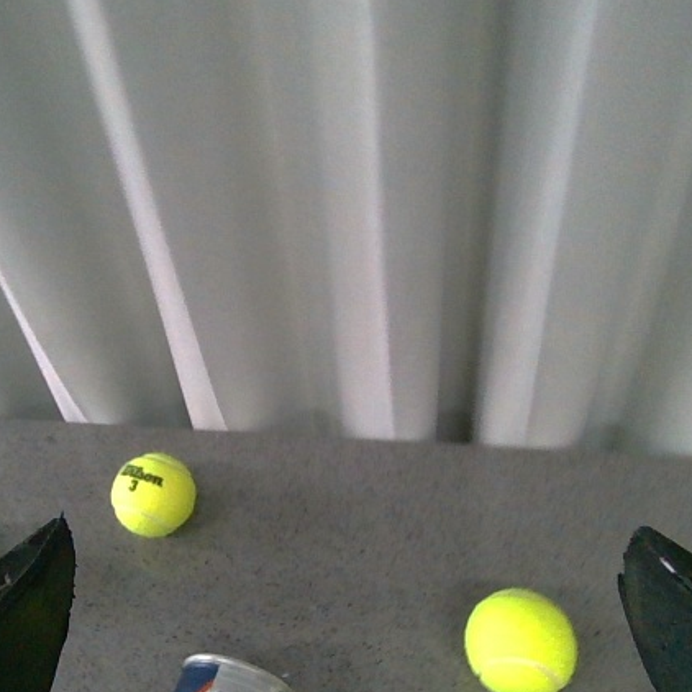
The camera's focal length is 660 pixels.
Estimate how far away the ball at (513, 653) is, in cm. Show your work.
True size ≈ 6.7 cm
Edge pixels: (483, 683), (559, 608)
Apparent size = sqrt((559 - 483)^2 + (683 - 608)^2) = 107 px
Distance from the camera = focal length * true size / apparent size = 660 * 6.7 / 107 = 41.3 cm
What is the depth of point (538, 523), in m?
0.53
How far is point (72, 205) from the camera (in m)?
0.53
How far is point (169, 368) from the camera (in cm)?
66.1
